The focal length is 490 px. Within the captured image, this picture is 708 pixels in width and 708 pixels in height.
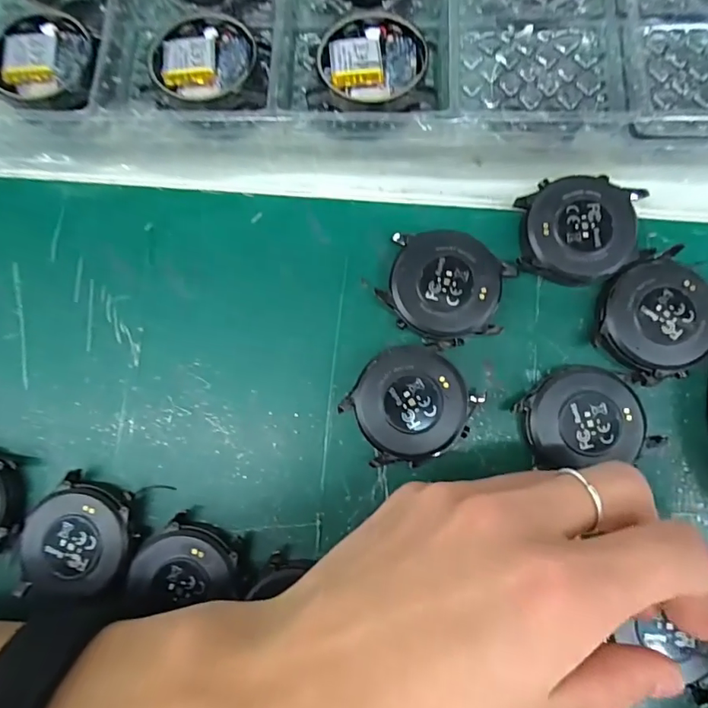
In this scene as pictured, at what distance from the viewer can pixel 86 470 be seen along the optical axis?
0.201m

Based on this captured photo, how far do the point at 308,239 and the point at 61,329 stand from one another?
0.115 meters

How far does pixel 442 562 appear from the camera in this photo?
13.1cm

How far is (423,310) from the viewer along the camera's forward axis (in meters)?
0.198

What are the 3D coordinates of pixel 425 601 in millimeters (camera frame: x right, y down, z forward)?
(18, 63, 125)

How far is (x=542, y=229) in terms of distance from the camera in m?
0.202

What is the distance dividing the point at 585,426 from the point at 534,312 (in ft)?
0.166

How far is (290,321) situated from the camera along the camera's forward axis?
210 millimetres

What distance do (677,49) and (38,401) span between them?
0.312 m

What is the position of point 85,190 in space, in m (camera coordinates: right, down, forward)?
(-0.121, -0.074, 0.213)

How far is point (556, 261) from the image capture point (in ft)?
0.660

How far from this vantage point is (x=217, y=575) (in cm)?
18.8

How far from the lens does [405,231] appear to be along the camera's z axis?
211 millimetres

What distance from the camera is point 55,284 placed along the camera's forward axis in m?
0.209

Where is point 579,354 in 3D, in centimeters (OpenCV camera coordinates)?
(9.4, 0.0, 20.8)

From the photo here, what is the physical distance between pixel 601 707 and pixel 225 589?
0.424 ft

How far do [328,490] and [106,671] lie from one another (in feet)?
0.307

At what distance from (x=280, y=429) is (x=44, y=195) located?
0.152m
